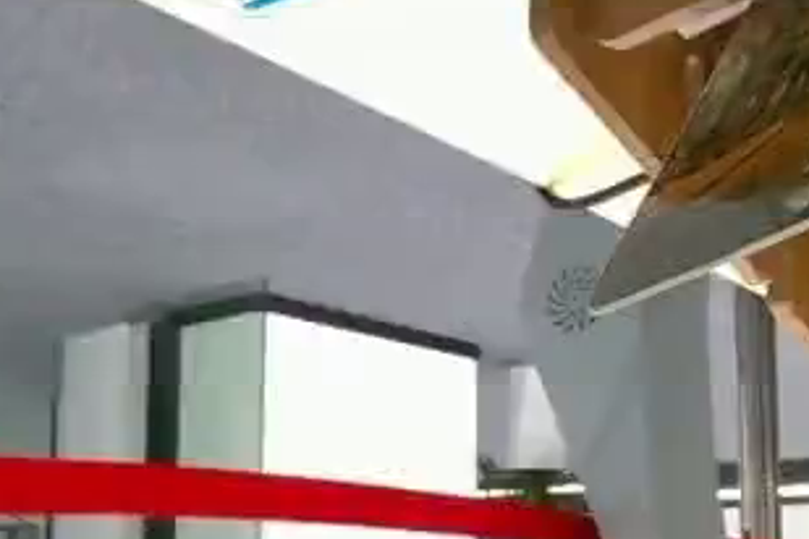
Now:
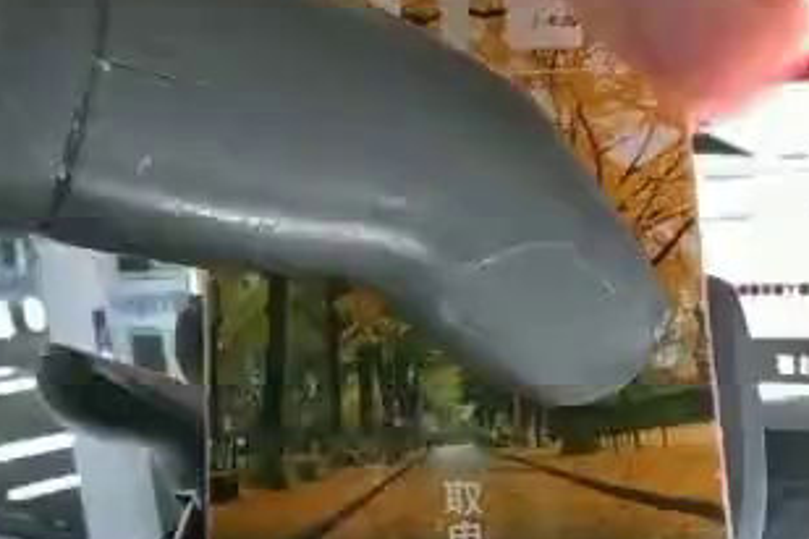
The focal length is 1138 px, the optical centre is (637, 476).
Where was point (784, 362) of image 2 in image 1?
out of view
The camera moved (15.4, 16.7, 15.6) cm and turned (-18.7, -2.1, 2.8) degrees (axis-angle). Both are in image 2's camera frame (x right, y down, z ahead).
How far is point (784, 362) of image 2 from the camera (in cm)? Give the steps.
In image 1: out of view, so can't triangulate
Depth ≈ 726.9 cm
